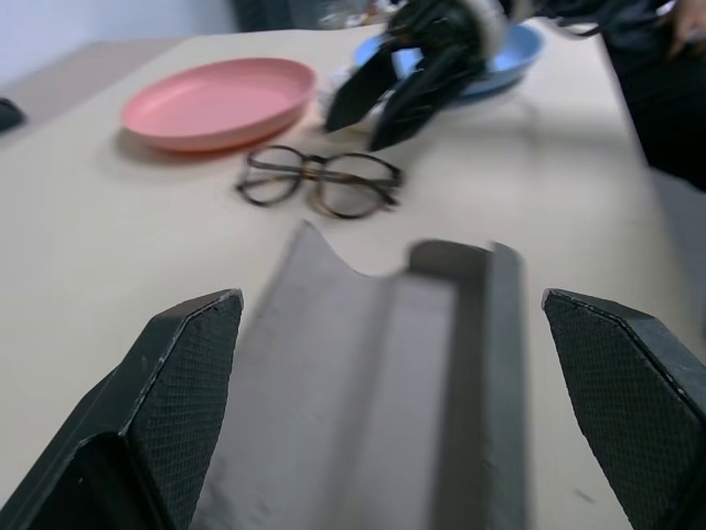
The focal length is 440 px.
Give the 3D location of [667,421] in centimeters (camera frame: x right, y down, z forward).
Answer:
(4.5, 2.2, 6.2)

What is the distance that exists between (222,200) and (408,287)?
169 millimetres

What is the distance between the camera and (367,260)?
0.841 ft

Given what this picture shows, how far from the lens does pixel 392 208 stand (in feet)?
0.96

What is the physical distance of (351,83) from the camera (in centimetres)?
31.4

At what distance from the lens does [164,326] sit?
0.07m

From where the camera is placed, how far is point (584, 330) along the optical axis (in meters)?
0.09

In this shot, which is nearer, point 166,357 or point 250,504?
point 166,357

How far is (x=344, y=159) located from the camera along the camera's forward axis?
1.139 ft

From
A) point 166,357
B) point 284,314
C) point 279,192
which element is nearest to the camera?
point 166,357

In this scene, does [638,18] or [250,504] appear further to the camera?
[638,18]

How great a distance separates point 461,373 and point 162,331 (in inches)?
5.92

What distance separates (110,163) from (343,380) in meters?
0.33

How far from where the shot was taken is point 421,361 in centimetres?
20.2

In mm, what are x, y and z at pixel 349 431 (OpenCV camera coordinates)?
(-2, 68, 182)

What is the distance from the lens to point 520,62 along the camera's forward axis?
1.329ft

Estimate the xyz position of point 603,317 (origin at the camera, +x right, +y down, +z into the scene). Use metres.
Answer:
(0.045, 0.009, 0.079)

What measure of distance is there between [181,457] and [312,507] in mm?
111

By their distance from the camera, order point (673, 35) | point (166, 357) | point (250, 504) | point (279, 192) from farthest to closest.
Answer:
point (673, 35)
point (279, 192)
point (250, 504)
point (166, 357)

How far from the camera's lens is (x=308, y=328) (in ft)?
0.73

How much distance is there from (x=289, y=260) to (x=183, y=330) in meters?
0.19
